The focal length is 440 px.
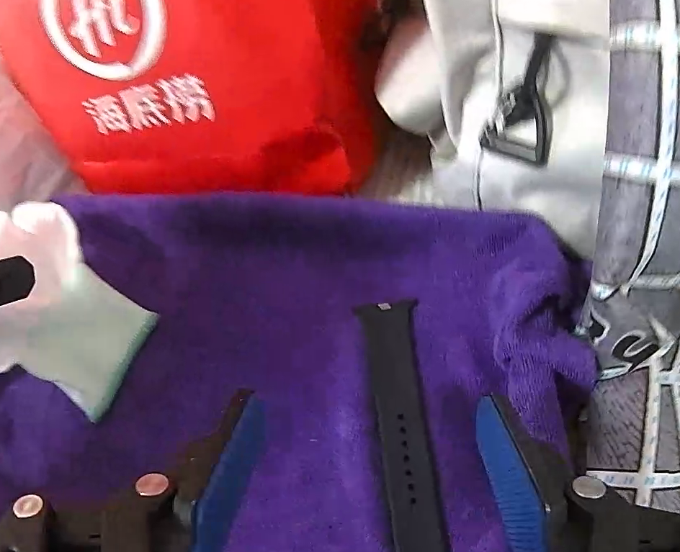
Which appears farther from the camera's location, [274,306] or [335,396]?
[274,306]

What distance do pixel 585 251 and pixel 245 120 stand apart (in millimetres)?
187

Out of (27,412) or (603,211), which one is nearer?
(603,211)

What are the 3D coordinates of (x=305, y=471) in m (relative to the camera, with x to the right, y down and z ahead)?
(-0.016, 0.084, 0.178)

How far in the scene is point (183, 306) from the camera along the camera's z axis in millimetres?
245

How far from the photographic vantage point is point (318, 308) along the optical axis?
22.7 cm

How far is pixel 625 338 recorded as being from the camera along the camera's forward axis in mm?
134

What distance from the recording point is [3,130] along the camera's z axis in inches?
10.30

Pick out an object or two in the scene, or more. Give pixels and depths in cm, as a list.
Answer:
- black watch strap (405, 445): 17.7 cm
- pale grey bag (527, 99): 17.5 cm

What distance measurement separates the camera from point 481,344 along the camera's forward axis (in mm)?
192

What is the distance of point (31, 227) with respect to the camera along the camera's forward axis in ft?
0.73

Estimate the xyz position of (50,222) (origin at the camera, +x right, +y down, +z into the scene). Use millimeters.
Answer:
(-181, -34, 232)

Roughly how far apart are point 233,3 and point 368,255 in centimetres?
14.4

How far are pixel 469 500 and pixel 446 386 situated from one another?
0.171 feet

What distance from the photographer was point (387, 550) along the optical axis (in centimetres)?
15.1

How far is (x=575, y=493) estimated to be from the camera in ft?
0.21

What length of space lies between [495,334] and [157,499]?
144mm

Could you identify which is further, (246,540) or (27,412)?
(27,412)
